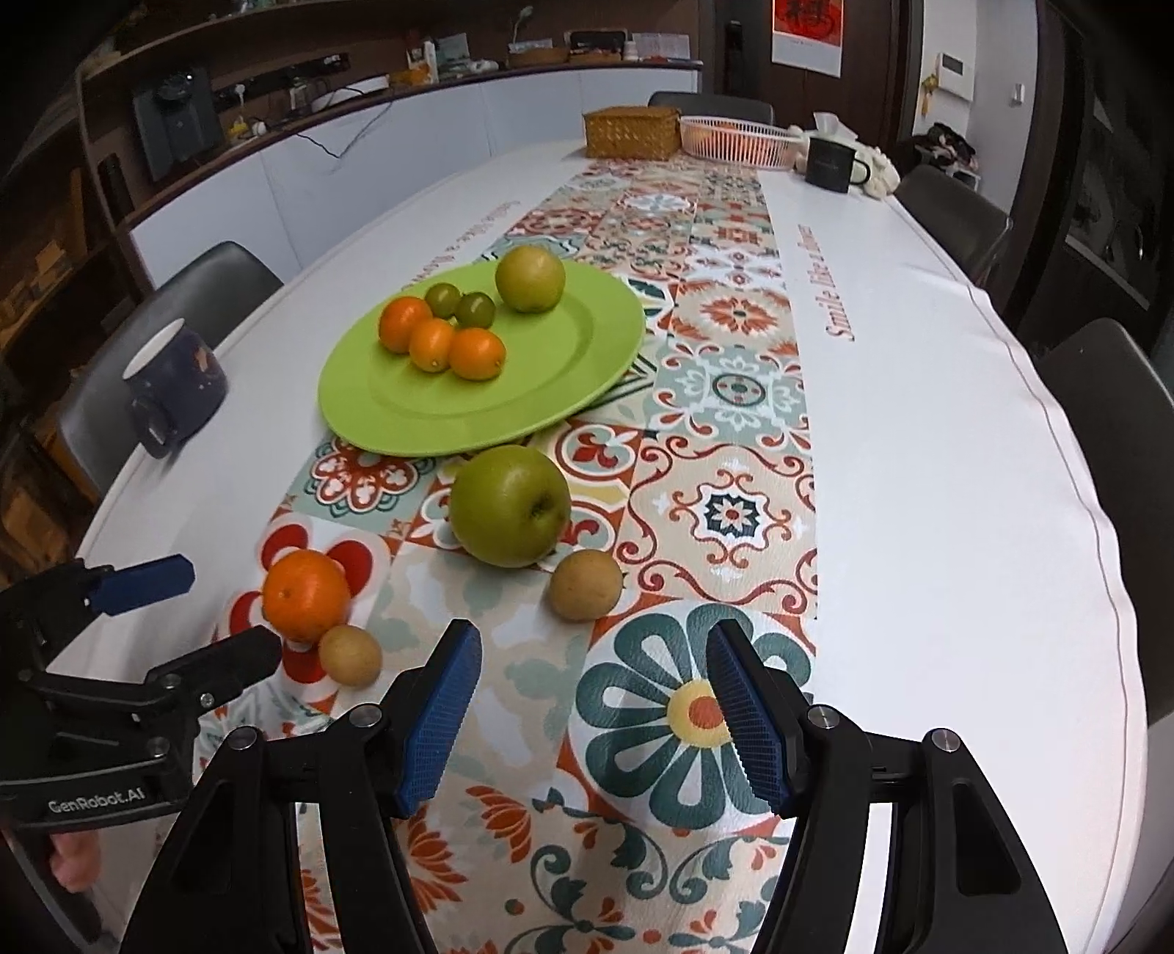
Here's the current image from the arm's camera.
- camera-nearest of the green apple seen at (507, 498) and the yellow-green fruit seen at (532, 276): the green apple
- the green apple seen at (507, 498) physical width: 0.05 m
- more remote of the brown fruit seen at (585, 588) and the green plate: the green plate
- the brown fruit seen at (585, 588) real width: 0.03 m
